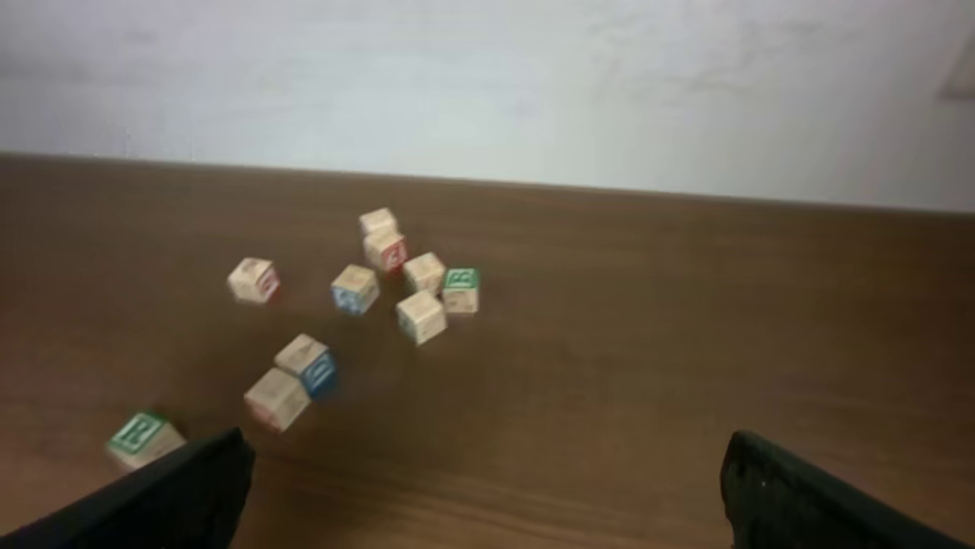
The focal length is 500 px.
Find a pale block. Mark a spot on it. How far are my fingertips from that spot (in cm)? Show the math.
Where the fingertips would meet: pixel (482, 454), depth ≈ 9.5 cm
Pale block: pixel (276, 398), depth ≈ 36.5 cm
Forward = object depth - fingertip depth = 36.5 - 9.5 = 27.0 cm
Right of the fingertips ≈ -15.3 cm
Down from the fingertips ≈ 5.8 cm
Straight-line distance = √(forward² + right² + down²) = √(27.0² + (-15.3)² + 5.8²) = 31.6 cm
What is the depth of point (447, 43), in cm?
52.9
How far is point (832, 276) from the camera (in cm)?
48.3
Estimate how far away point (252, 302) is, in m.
0.488
